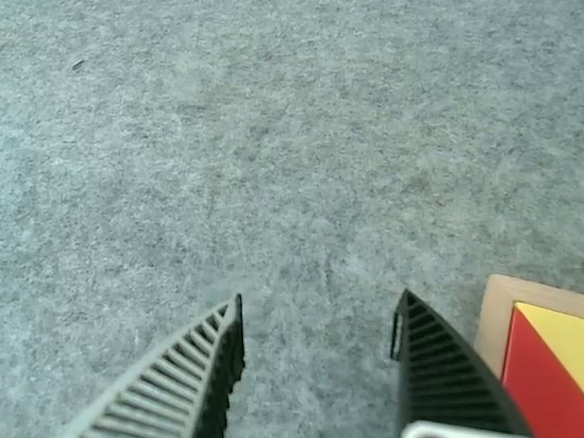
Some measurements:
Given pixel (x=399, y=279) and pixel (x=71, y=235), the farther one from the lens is pixel (x=71, y=235).
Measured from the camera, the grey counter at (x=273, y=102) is 9.0 in away.
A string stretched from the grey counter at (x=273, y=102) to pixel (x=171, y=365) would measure 6.2 in.
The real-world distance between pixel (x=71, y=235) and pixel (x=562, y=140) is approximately 8.3 in.
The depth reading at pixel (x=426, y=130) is 8.2 in.
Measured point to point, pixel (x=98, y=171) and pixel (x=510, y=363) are 7.4 in apart.
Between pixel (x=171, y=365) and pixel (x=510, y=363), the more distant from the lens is pixel (x=510, y=363).
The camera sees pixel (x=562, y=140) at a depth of 7.7 in.
